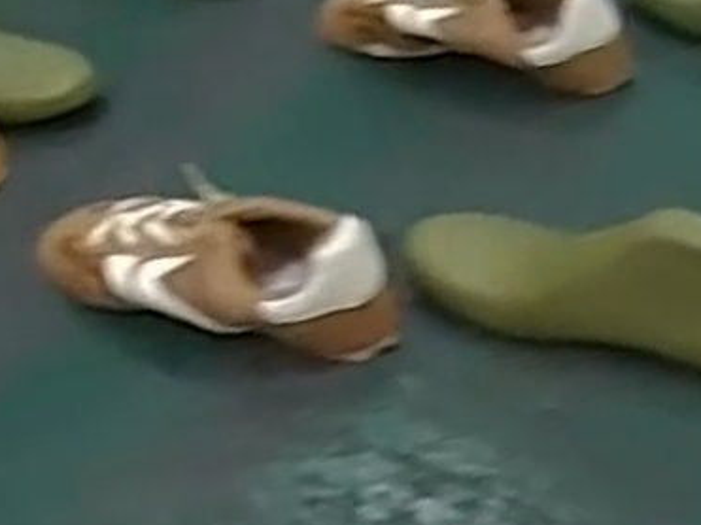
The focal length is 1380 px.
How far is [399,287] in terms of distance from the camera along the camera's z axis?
79.1cm

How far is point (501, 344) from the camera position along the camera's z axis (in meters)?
0.750

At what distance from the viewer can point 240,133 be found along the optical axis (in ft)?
2.997

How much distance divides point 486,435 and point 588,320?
0.263 ft

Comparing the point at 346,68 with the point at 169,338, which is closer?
the point at 169,338

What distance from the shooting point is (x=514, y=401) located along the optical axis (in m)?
0.724

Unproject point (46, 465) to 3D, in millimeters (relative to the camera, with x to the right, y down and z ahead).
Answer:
(-160, 107, 763)

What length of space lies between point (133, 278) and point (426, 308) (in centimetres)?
16.3

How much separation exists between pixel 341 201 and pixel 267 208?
12.0 cm

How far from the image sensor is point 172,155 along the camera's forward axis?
0.908m

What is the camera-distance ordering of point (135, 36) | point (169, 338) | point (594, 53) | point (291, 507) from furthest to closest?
point (135, 36) > point (594, 53) > point (169, 338) > point (291, 507)

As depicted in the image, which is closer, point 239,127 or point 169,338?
point 169,338

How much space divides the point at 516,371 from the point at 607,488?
0.287 ft

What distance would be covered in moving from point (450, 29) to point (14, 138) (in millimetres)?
297

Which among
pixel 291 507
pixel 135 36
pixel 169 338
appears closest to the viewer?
pixel 291 507

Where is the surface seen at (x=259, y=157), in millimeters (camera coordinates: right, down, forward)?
(-58, -68, 899)

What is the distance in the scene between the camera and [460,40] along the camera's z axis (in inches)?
35.46

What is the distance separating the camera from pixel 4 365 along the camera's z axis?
2.691 feet

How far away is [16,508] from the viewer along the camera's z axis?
0.739 meters

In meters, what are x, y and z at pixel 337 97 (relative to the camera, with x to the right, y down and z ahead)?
(-0.009, -0.111, 0.929)

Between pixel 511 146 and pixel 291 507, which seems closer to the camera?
pixel 291 507

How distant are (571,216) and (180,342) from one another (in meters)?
0.249

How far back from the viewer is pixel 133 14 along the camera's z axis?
1.036 metres
